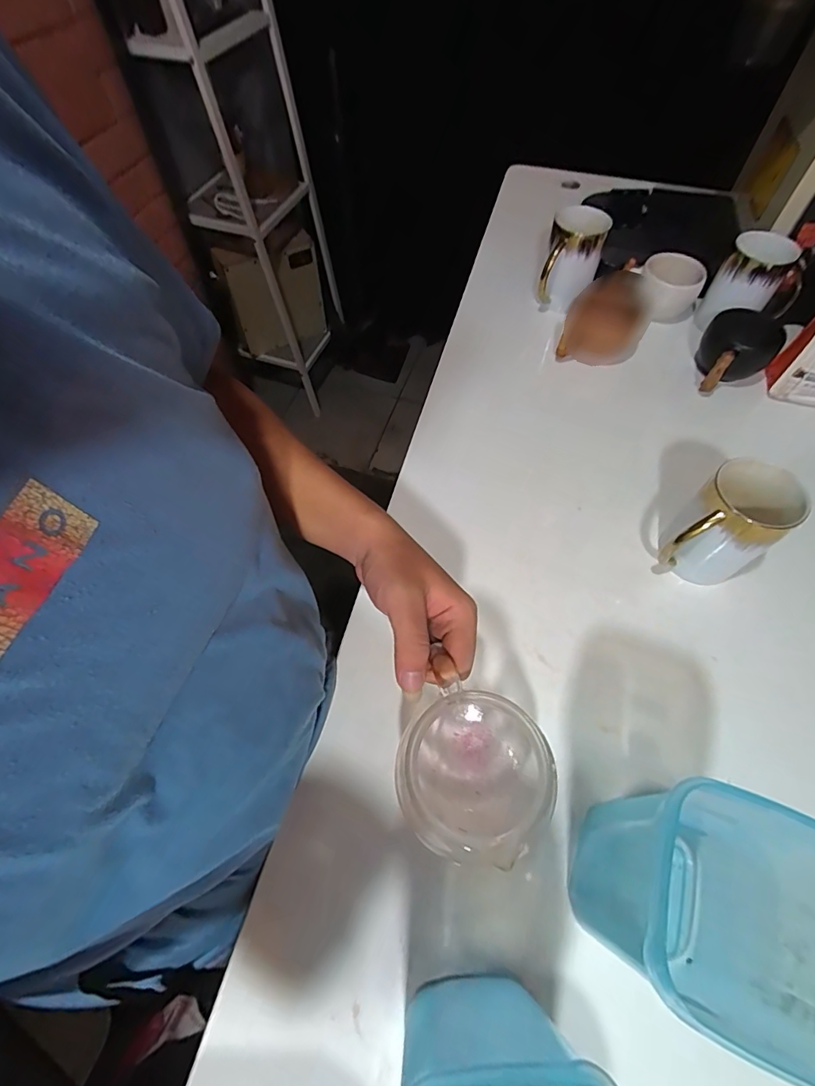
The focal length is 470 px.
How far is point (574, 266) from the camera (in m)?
0.599
